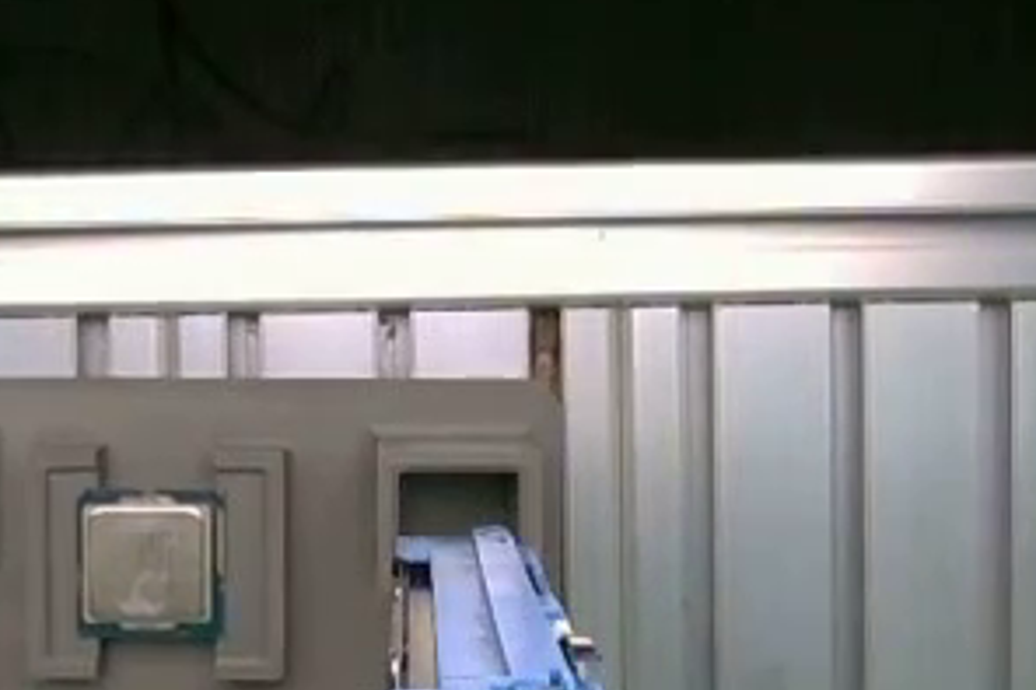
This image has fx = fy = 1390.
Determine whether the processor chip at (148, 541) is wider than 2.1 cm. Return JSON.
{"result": true}
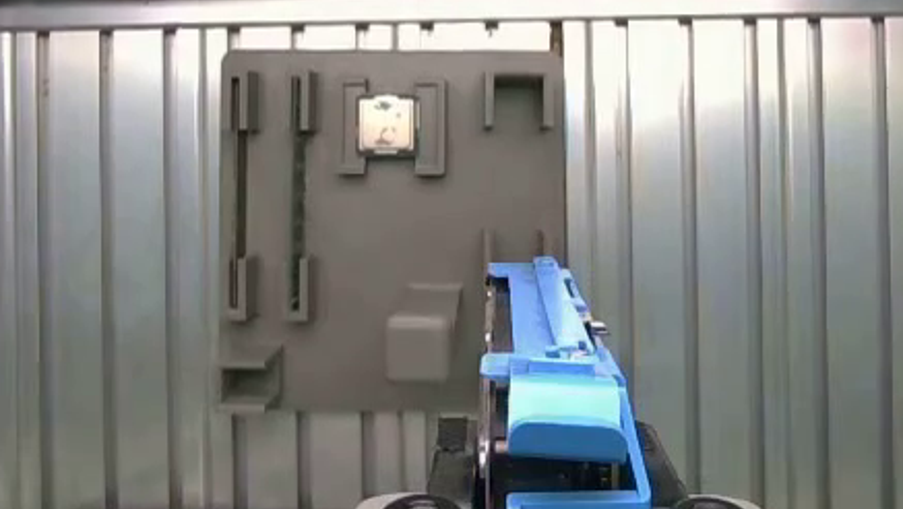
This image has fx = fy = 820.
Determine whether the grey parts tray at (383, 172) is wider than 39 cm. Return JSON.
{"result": false}
